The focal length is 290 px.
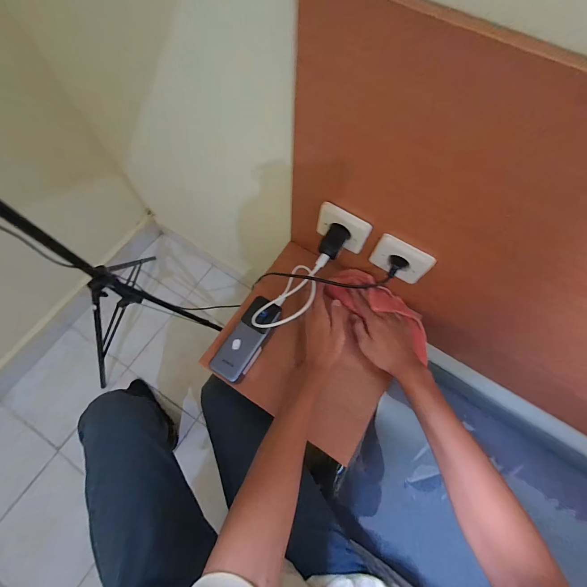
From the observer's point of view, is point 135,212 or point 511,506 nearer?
point 511,506

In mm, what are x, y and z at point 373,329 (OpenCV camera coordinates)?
(136, 61, 491)

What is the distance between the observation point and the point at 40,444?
0.885 metres

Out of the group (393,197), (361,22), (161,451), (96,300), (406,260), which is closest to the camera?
(361,22)

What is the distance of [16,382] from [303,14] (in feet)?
4.187

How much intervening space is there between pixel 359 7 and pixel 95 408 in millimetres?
616

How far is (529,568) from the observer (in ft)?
0.981

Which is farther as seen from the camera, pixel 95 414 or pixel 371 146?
pixel 95 414

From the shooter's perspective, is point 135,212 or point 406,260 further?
point 135,212

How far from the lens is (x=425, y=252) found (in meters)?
0.409

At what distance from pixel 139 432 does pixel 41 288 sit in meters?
0.697

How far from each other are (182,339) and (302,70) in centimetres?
92.8

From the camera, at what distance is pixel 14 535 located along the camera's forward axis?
0.810 meters

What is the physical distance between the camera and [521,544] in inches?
12.29

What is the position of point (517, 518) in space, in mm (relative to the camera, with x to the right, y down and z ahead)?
(255, 255, 327)

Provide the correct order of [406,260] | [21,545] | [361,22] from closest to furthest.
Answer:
1. [361,22]
2. [406,260]
3. [21,545]

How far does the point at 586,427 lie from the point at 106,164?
1.349 metres

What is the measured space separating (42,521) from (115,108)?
1.200 m

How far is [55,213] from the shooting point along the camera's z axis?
782 mm

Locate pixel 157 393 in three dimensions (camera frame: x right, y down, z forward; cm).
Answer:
(-45.6, 33.4, 96.5)

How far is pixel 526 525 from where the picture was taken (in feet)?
1.056

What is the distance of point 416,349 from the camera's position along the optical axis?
0.507 m

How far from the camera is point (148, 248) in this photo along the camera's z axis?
1.113m
